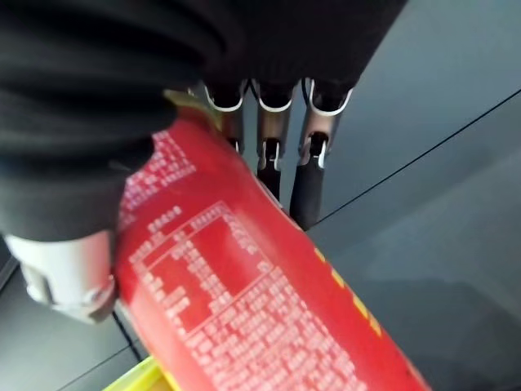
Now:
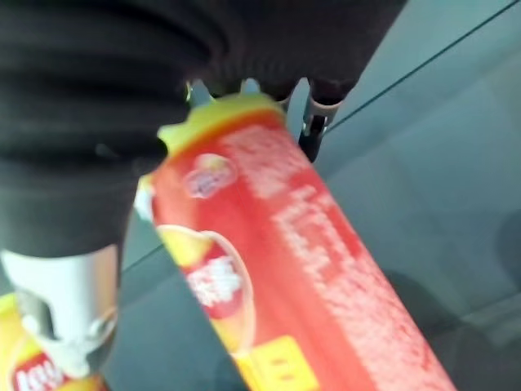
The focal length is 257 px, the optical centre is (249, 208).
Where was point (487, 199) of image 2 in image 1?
out of view
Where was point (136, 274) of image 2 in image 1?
hidden
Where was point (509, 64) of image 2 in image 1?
out of view
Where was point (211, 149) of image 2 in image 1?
moved
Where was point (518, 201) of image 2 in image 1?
out of view
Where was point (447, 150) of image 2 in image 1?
out of view
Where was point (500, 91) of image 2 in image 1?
out of view
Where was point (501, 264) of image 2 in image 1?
out of view
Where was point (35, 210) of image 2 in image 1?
on the gripper
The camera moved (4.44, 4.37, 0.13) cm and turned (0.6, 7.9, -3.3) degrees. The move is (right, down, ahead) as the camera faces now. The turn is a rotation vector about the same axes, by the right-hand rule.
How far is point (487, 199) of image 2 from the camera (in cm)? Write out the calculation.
In image 1: out of view, so can't triangulate
Depth by eye ≈ 23.2 cm
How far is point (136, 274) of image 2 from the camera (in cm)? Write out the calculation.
In image 1: hidden, so can't triangulate
Depth by eye ≈ 32.5 cm
